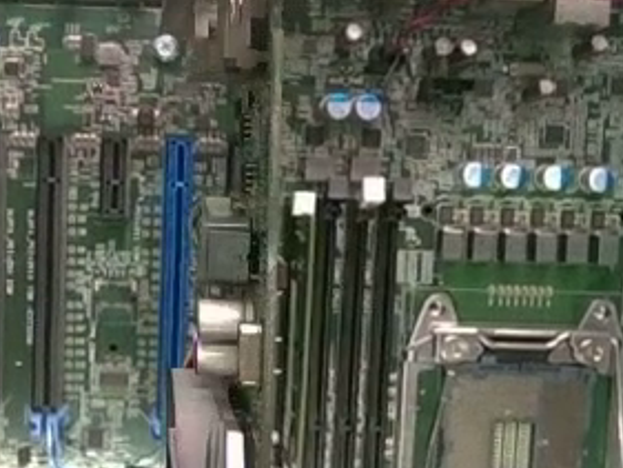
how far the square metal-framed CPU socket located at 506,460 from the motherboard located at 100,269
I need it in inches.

5.9 in

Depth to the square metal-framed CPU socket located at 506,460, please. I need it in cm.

30.8 cm

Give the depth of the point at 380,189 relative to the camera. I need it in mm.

276 mm

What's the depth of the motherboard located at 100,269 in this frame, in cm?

28.1 cm

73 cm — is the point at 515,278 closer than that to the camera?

yes

